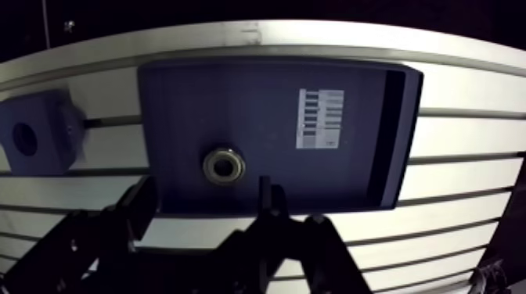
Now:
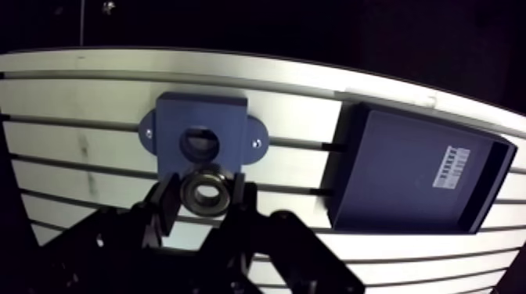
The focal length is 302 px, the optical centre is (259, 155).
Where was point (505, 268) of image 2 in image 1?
[482, 246]
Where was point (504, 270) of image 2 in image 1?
[482, 248]
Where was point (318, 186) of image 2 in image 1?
[146, 164]
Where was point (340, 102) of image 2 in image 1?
[135, 68]
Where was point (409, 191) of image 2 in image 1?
[262, 157]
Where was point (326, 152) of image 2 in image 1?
[140, 125]
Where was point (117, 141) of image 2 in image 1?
out of view
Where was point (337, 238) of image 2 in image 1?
[199, 222]
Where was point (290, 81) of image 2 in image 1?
[84, 61]
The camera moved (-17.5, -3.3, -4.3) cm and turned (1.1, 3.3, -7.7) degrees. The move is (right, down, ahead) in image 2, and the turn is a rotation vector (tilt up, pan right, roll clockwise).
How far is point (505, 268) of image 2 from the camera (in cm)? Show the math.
Same point in image 1: (482, 246)
Lens distortion: too large to triangulate
Depth by eye ≈ 39.4 cm
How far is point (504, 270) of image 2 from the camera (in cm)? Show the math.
Same point in image 1: (482, 248)
Lens distortion: too large to triangulate
Depth by eye ≈ 39.4 cm
